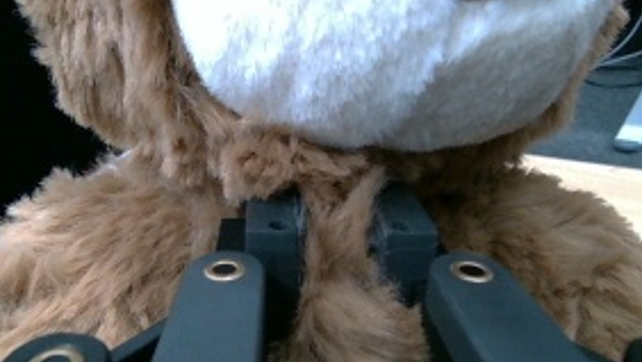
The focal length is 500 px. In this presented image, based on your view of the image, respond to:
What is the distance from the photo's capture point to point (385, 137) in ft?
0.28

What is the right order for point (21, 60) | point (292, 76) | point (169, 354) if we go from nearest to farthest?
point (169, 354), point (292, 76), point (21, 60)

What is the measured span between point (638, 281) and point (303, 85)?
0.227ft

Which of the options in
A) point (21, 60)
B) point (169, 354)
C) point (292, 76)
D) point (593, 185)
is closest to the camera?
point (169, 354)

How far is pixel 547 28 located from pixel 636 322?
2.06 inches

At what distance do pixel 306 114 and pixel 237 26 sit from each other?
18 millimetres

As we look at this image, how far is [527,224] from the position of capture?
0.336 feet

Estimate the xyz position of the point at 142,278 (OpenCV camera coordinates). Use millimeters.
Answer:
(-33, 18, 88)

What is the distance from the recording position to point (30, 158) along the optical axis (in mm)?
1105

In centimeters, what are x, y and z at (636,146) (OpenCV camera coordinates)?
(87.3, -9.6, 144.8)

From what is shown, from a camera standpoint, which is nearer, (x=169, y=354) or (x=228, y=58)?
(x=169, y=354)

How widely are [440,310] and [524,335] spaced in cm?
1.3

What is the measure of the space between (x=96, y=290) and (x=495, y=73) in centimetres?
7.6

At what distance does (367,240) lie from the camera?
8.7 centimetres

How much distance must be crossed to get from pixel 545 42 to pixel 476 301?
40 mm

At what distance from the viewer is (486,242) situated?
0.327ft

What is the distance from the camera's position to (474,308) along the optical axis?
2.72 inches

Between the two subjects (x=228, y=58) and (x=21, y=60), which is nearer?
(x=228, y=58)

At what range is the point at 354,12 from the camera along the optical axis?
0.07 meters

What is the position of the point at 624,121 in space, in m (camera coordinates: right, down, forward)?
(0.892, -0.175, 1.531)

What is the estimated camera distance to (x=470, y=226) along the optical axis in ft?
0.34

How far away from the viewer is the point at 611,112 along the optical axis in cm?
163.3
